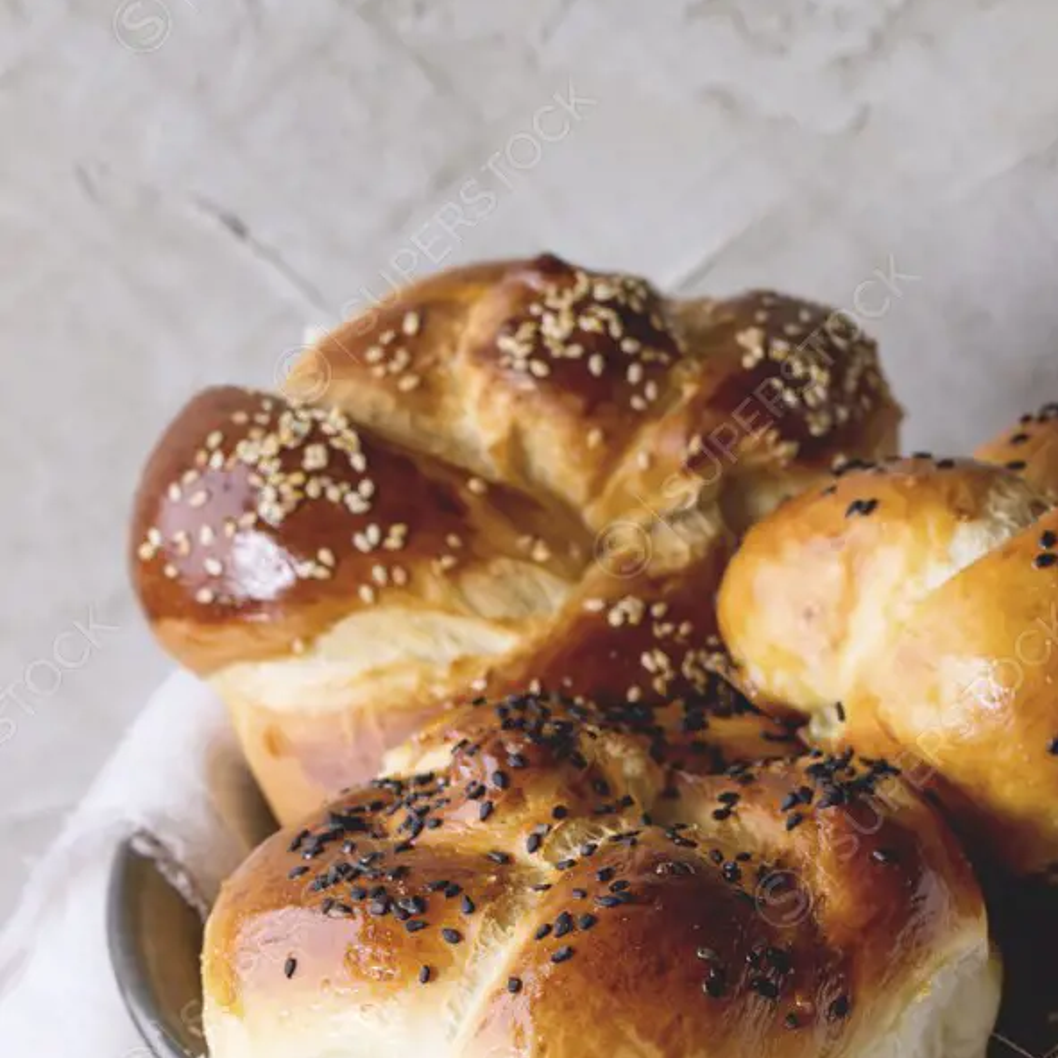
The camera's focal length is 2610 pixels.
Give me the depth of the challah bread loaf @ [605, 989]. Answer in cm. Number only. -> 37.0
